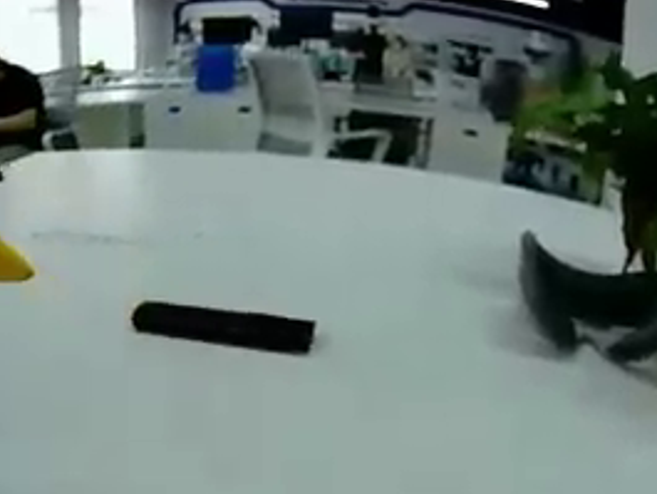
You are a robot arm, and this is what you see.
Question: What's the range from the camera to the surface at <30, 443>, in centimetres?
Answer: ~27.1 cm

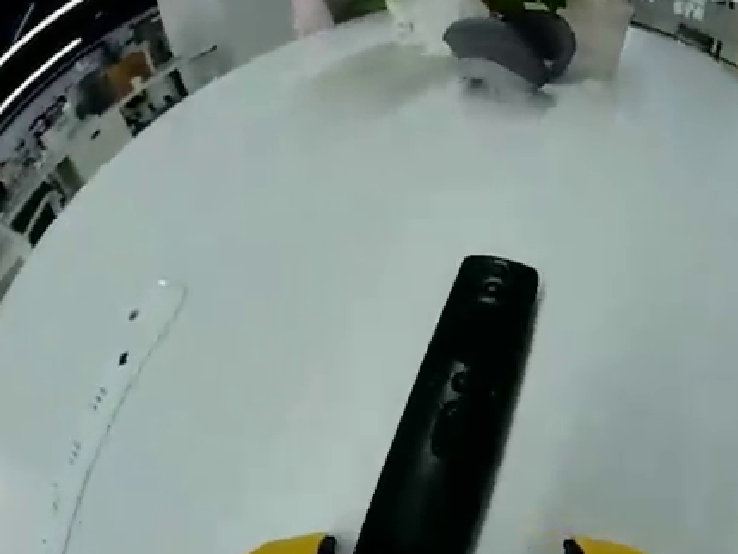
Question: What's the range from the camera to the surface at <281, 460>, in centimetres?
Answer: ~13.9 cm

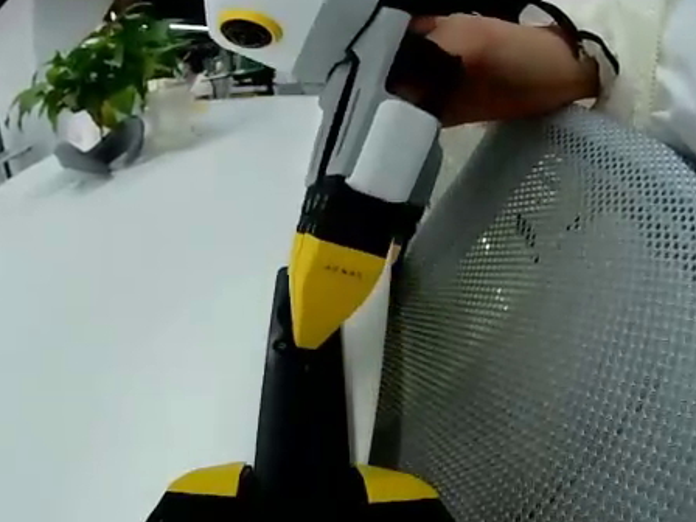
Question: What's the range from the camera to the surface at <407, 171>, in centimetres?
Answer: ~9.5 cm

